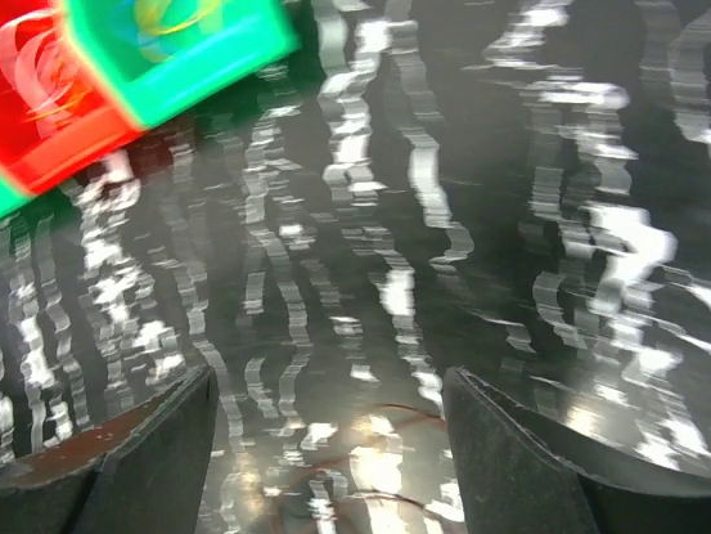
How far away from the fingertips is the red bin at (23, 102) in inches? Answer: 15.7 inches
